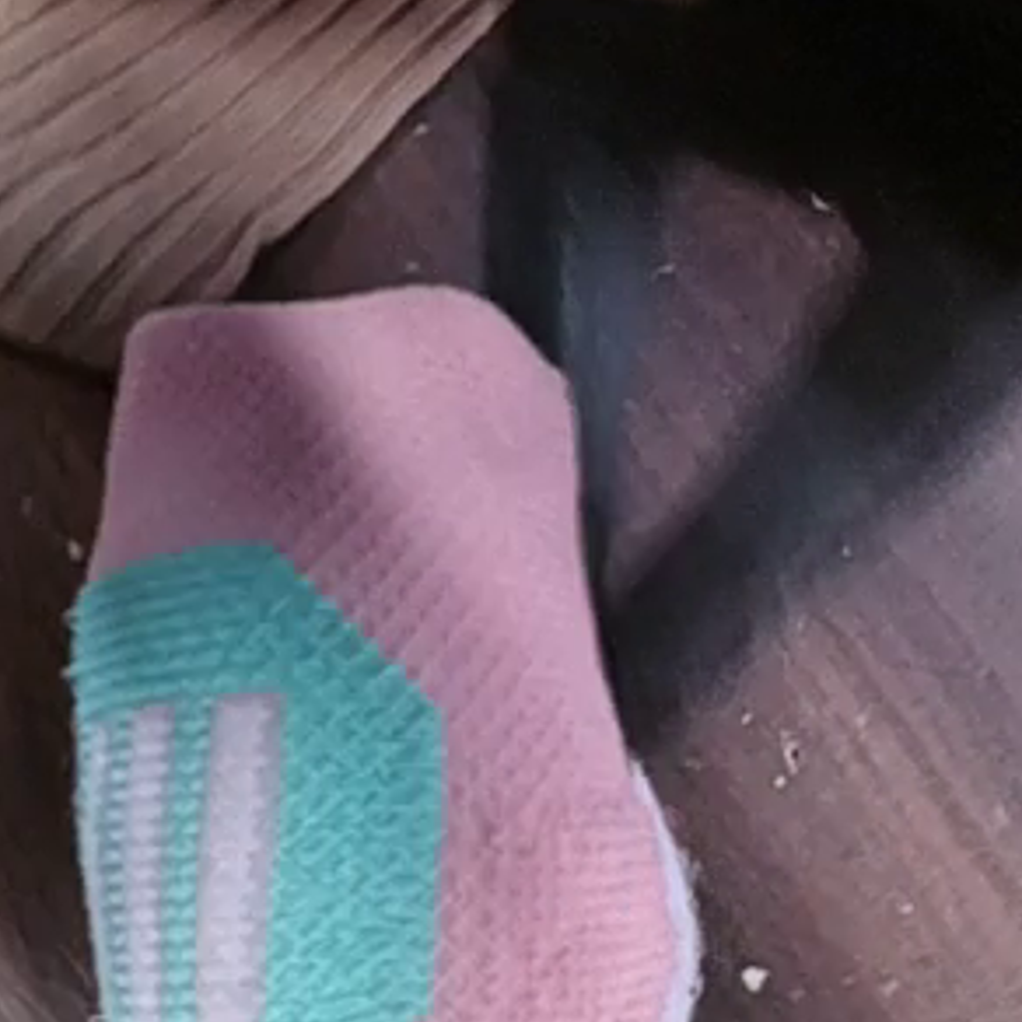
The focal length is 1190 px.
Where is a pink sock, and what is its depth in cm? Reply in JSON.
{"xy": [400, 950], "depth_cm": 6.8}
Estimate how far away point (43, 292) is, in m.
0.123
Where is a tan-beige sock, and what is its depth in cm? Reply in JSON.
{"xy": [36, 71], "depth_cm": 12.2}
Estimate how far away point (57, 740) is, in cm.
11.4
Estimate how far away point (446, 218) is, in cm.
14.7
